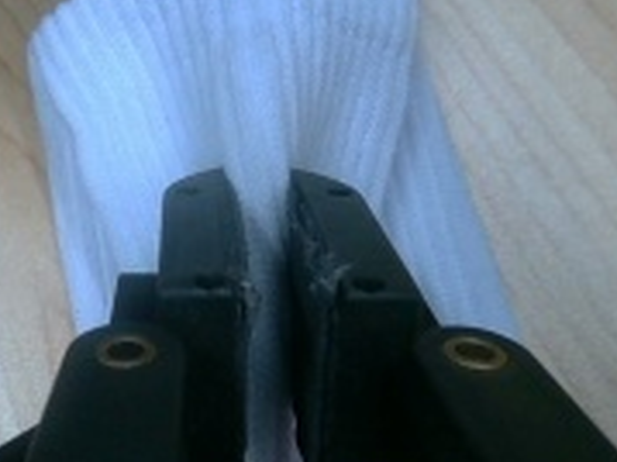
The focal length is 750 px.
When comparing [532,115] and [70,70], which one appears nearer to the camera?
[70,70]

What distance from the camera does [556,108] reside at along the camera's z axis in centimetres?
14.5

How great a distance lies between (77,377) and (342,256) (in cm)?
3.1

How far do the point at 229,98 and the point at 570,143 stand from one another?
68mm

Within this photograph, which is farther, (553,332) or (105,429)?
(553,332)

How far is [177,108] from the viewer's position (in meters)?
0.109

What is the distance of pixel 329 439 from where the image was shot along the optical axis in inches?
3.18

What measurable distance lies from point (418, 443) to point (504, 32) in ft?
0.324

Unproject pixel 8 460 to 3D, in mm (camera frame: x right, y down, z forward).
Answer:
(-27, 21, 64)

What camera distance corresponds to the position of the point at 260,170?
10.2 centimetres

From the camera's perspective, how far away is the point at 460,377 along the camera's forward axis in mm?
72

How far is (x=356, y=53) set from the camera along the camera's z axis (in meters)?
0.121

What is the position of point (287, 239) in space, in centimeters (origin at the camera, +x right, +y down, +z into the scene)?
(-0.3, 0.1, 9.7)

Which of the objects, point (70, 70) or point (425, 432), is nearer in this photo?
point (425, 432)

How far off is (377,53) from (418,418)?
0.068 metres

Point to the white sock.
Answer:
[263, 49]

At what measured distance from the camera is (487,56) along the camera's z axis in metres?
0.147

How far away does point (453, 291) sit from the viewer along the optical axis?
0.110 m
